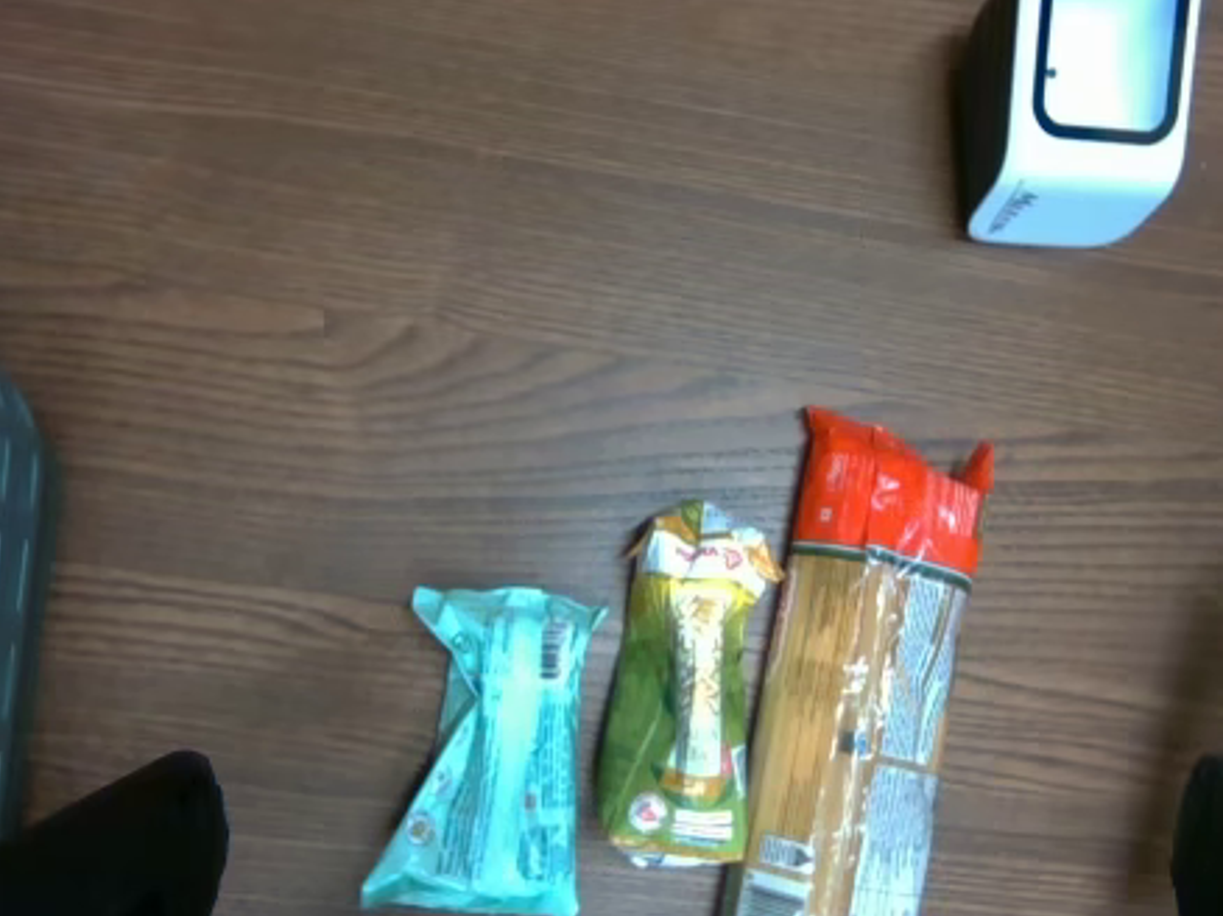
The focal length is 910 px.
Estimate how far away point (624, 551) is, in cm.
40.4
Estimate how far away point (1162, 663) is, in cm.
43.7
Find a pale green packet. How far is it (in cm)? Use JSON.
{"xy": [478, 855], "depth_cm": 33.9}
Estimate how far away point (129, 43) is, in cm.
40.9
